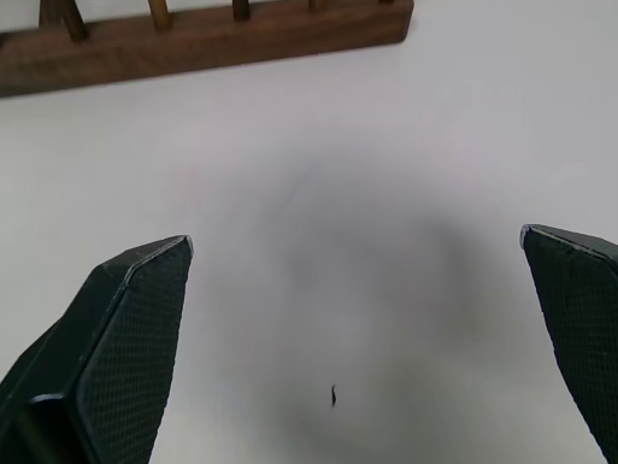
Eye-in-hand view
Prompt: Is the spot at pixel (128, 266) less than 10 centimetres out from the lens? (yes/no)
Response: yes

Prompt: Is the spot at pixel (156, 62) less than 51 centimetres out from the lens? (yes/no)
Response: yes

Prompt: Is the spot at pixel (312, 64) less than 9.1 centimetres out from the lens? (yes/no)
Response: no

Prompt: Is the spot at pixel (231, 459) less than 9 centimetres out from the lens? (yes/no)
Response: no

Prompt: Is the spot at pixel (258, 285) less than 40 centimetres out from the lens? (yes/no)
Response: yes

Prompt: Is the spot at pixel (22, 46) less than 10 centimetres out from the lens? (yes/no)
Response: no

